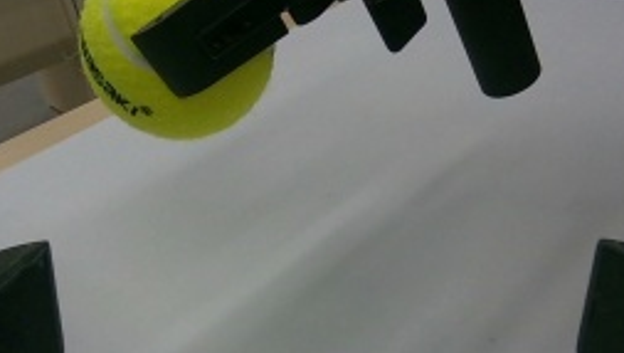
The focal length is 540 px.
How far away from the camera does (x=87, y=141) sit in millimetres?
422

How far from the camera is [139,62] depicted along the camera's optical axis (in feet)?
0.53

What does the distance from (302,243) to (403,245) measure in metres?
0.06

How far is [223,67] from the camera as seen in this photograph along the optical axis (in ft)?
0.52

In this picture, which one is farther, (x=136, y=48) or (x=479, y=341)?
(x=479, y=341)

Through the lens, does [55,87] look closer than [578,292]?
No

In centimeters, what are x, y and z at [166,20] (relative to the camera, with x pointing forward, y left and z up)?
(14.8, 4.0, 4.2)

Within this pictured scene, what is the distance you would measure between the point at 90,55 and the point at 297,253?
161mm

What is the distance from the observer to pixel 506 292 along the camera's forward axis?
0.26 meters

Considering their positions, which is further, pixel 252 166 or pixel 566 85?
pixel 566 85

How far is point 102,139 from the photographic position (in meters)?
0.42

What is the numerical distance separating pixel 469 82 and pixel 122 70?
34.6 centimetres

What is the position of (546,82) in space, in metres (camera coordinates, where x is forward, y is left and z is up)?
(0.441, -0.184, 0.073)

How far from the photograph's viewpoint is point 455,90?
1.455ft

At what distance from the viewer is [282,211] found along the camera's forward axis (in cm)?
32.5

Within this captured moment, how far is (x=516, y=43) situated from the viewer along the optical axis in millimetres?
212

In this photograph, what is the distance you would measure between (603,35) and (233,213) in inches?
15.44
